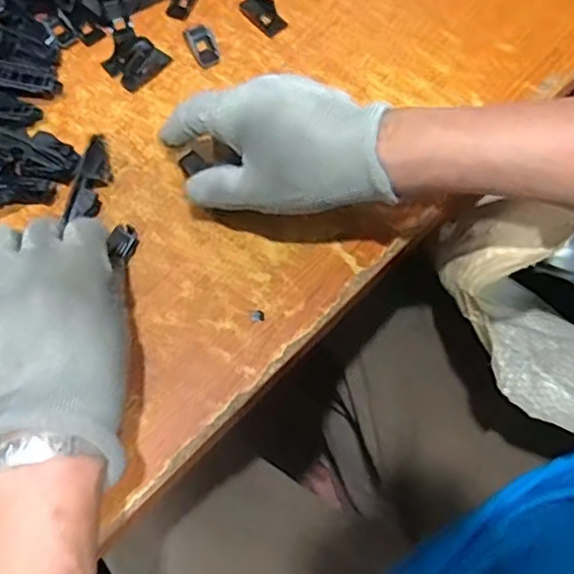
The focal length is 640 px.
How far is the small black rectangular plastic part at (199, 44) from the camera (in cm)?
47.8
